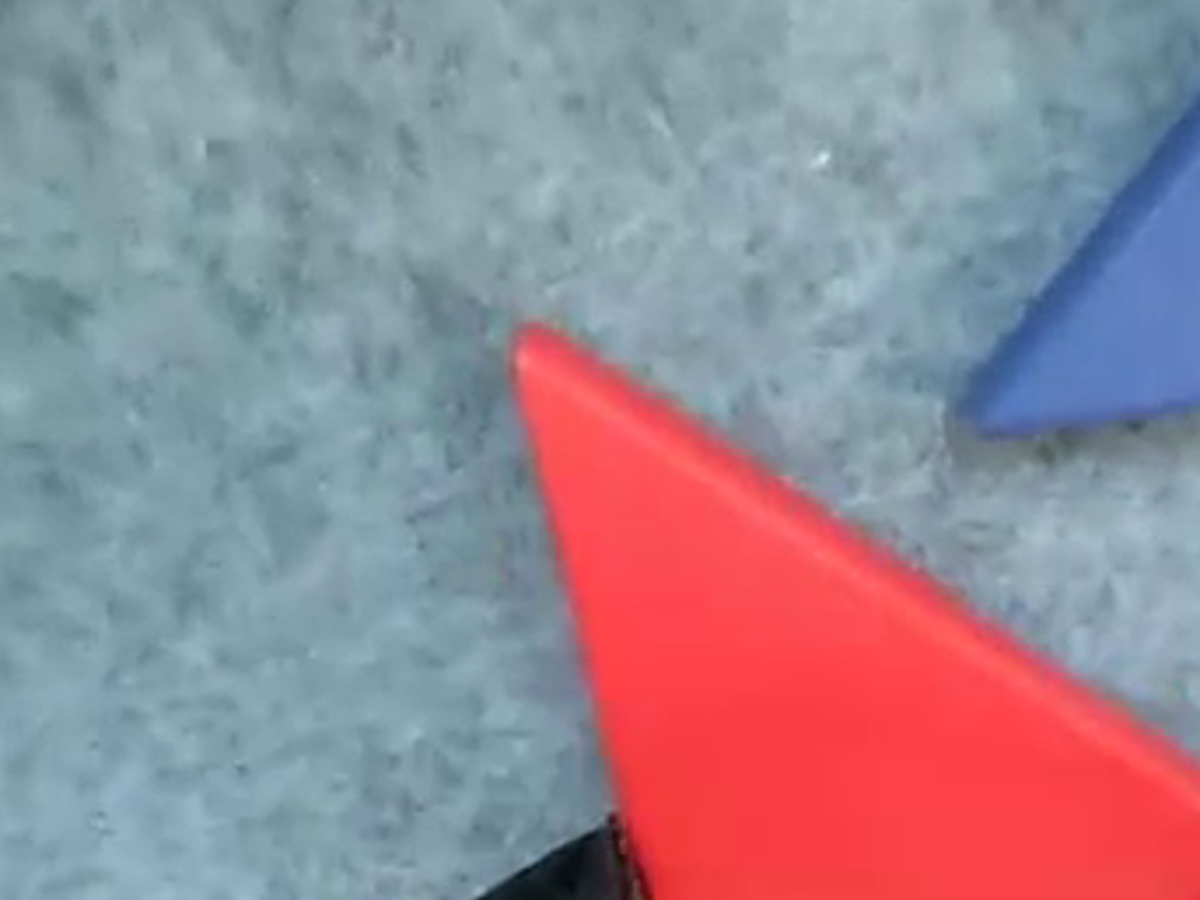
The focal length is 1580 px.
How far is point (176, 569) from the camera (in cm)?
12.1
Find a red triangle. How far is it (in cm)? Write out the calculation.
Position in the image: (932, 870)
Edge pixels: (640, 861), (1157, 735)
Apparent span = sqrt((1157 - 640)**2 + (861 - 735)**2) = 532 px
Actual span ~ 3.9 cm
Distance from the camera = focal length * actual span / apparent span = 1580 * 3.9 / 532 = 11.6 cm
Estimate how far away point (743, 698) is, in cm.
11.1
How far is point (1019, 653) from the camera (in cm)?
11.3
